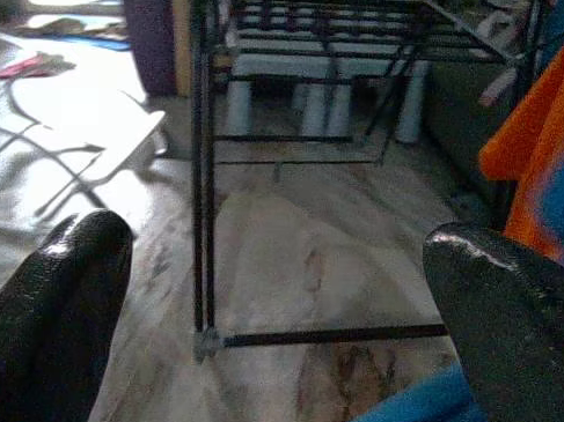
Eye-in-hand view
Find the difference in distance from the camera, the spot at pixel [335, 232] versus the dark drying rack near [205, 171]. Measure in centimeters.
The spot at pixel [335, 232] sits 41.8cm further back.
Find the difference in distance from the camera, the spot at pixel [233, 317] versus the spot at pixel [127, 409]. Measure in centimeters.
The spot at pixel [233, 317] sits 17.5cm further back.
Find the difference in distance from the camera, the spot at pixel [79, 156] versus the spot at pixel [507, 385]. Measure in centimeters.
The spot at pixel [79, 156] sits 121.9cm further back.
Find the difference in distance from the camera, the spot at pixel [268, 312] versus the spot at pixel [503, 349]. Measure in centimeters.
The spot at pixel [268, 312] sits 87.9cm further back.
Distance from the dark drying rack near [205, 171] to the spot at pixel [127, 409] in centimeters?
They're about 41.7cm apart.
